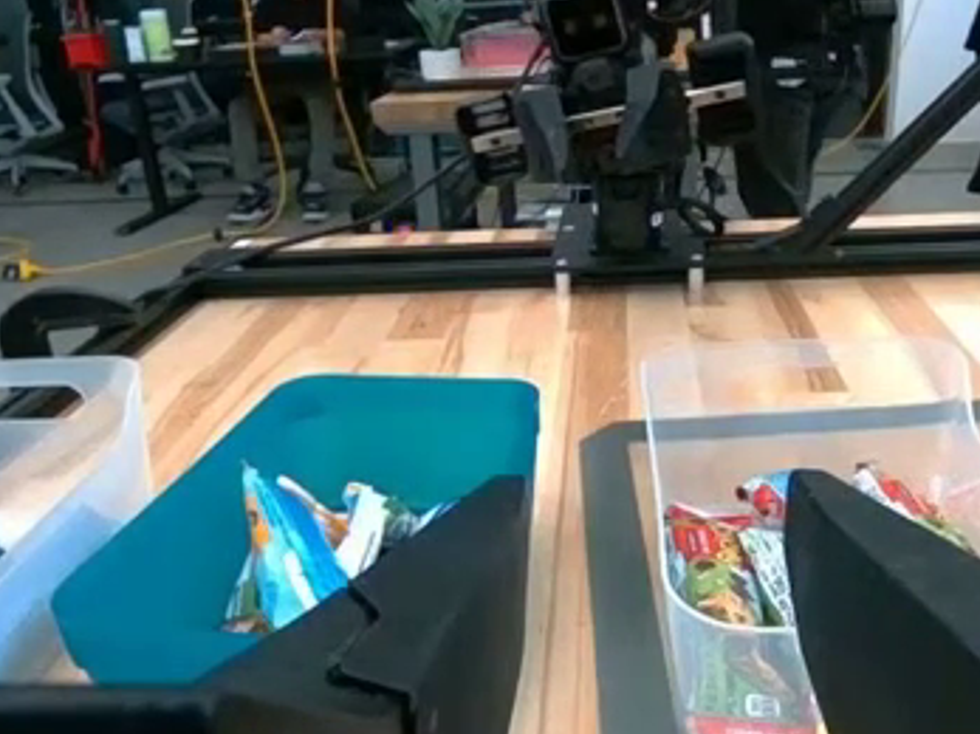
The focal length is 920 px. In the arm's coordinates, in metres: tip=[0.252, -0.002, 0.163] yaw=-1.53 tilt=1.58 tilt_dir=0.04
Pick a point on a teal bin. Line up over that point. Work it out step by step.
Teal bin: pixel (419, 436)
Going straight down, the gripper lands: below the image
Gap right in the image ≈ -0.095 m
Gap up in the image ≈ 0.302 m
Image right, in the arm's axes = (cos(yaw), sin(yaw)) = (cos(-1.53), sin(-1.53)) = (0.041, -0.999)
Image up, in the arm's axes = (-sin(yaw), cos(yaw)) = (0.999, 0.041)
Move = gap right × image right + gap up × image up = -0.095 × (0.041, -0.999) + 0.302 × (0.999, 0.041) = (0.298, 0.107) m
New position = tip + move = (0.252, -0.002) + (0.298, 0.107) = (0.550, 0.105) m
Distance to move = √(0.298² + 0.107²) = 0.317 m
Already lined up (within 0.02 m)? 0.317 ≥ 0.02, so no
